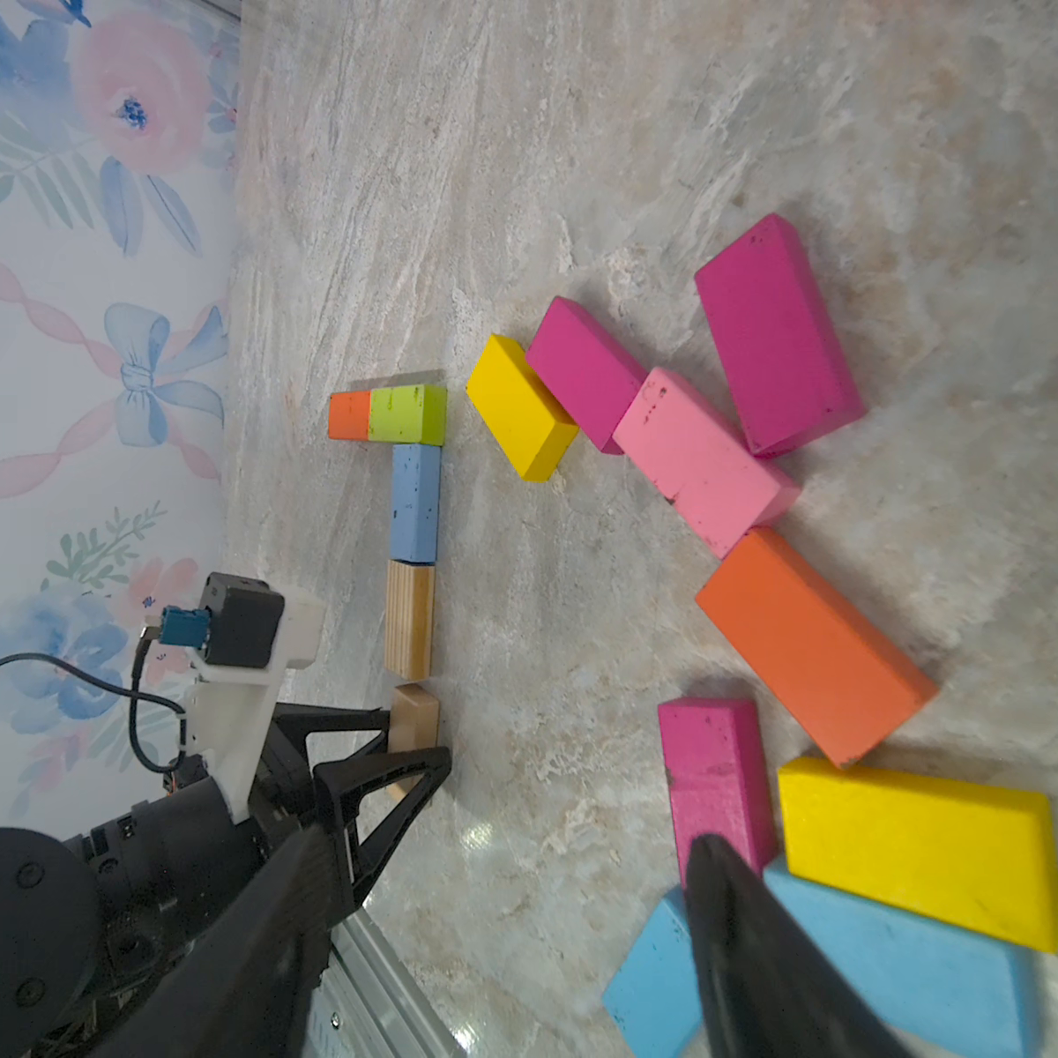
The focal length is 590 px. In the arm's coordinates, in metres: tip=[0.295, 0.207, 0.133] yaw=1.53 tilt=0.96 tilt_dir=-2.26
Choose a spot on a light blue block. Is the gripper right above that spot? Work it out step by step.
Light blue block: pixel (905, 972)
Going straight down, the gripper lands at: (808, 740)
Offset right in the image ≈ 0.021 m
Offset up in the image ≈ -0.048 m
Image right, in the arm's axes = (cos(yaw), sin(yaw)) = (cos(1.53), sin(1.53)) = (0.041, 0.999)
Image up, in the arm's axes = (-sin(yaw), cos(yaw)) = (-0.999, 0.041)
Move = offset right × image right + offset up × image up = 0.021 × (0.041, 0.999) + (-0.048) × (-0.999, 0.041) = (0.049, 0.019) m
Goal = tip + move = (0.295, 0.207) + (0.049, 0.019) = (0.344, 0.226) m
Distance to move = √(0.049² + 0.019²) = 0.053 m
Lined up (within 0.02 m)? 0.053 ≥ 0.02, so no
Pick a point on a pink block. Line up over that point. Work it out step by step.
Pink block: pixel (701, 458)
Going straight down, the gripper lands at: (808, 740)
Offset right in the image ≈ -0.032 m
Offset up in the image ≈ 0.078 m
Image right, in the arm's axes = (cos(yaw), sin(yaw)) = (cos(1.53), sin(1.53)) = (0.041, 0.999)
Image up, in the arm's axes = (-sin(yaw), cos(yaw)) = (-0.999, 0.041)
Move = offset right × image right + offset up × image up = -0.032 × (0.041, 0.999) + 0.078 × (-0.999, 0.041) = (-0.079, -0.029) m
Goal = tip + move = (0.295, 0.207) + (-0.079, -0.029) = (0.216, 0.178) m
Distance to move = √((-0.079)² + (-0.029)²) = 0.084 m
Lined up before the move (within 0.02 m)? 0.084 ≥ 0.02, so no
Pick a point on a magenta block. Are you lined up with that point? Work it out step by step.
Magenta block: pixel (715, 778)
Going straight down, the gripper lands at: (808, 740)
Offset right in the image ≈ -0.029 m
Offset up in the image ≈ -0.017 m
Image right, in the arm's axes = (cos(yaw), sin(yaw)) = (cos(1.53), sin(1.53)) = (0.041, 0.999)
Image up, in the arm's axes = (-sin(yaw), cos(yaw)) = (-0.999, 0.041)
Move = offset right × image right + offset up × image up = -0.029 × (0.041, 0.999) + (-0.017) × (-0.999, 0.041) = (0.016, -0.030) m
Goal = tip + move = (0.295, 0.207) + (0.016, -0.030) = (0.311, 0.177) m
Distance to move = √(0.016² + (-0.030)²) = 0.034 m
Lined up (within 0.02 m)? 0.034 ≥ 0.02, so no
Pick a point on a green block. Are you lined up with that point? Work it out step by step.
Green block: pixel (409, 413)
Going straight down, the gripper lands at: (808, 740)
Offset right in the image ≈ -0.214 m
Offset up in the image ≈ 0.123 m
Image right, in the arm's axes = (cos(yaw), sin(yaw)) = (cos(1.53), sin(1.53)) = (0.041, 0.999)
Image up, in the arm's axes = (-sin(yaw), cos(yaw)) = (-0.999, 0.041)
Move = offset right × image right + offset up × image up = -0.214 × (0.041, 0.999) + 0.123 × (-0.999, 0.041) = (-0.132, -0.209) m
Goal = tip + move = (0.295, 0.207) + (-0.132, -0.209) = (0.163, -0.002) m
Distance to move = √((-0.132)² + (-0.209)²) = 0.247 m
Lined up (within 0.02 m)? 0.247 ≥ 0.02, so no
